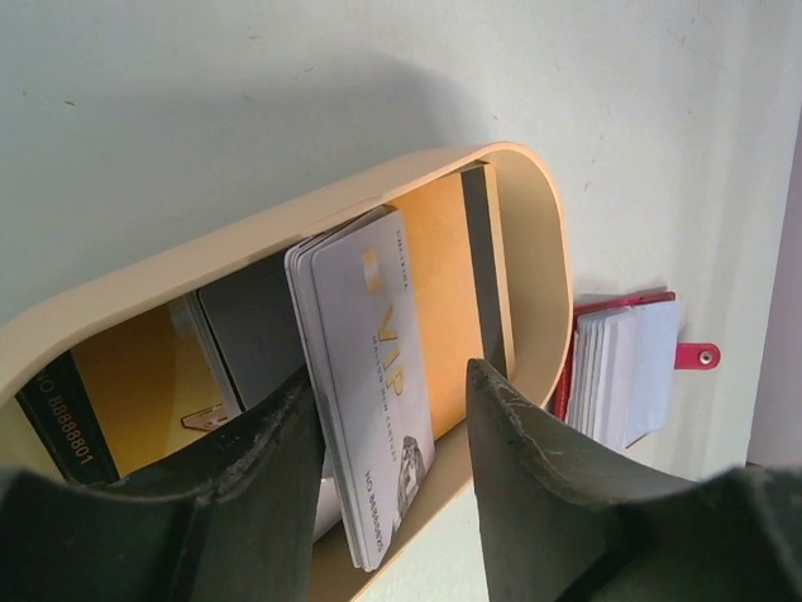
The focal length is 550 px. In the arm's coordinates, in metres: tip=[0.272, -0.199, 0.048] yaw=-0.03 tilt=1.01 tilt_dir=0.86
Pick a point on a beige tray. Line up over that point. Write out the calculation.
Beige tray: at (80, 313)
Spot straight below the gripper: (392, 369)
Error right in the image ≈ -0.073 m
Error up in the image ≈ 0.024 m
Image right, in the arm's axes = (cos(yaw), sin(yaw)) = (cos(-0.03), sin(-0.03)) = (1.000, -0.030)
Image up, in the arm's axes = (-sin(yaw), cos(yaw)) = (0.030, 1.000)
Move = error right × image right + error up × image up = -0.073 × (1.000, -0.030) + 0.024 × (0.030, 1.000) = (-0.072, 0.026) m
Target = tip + move = (0.272, -0.199) + (-0.072, 0.026) = (0.200, -0.173) m
Distance to move = √((-0.072)² + 0.026²) = 0.077 m
Lined up before moving (within 0.02 m)? 0.077 ≥ 0.02, so no
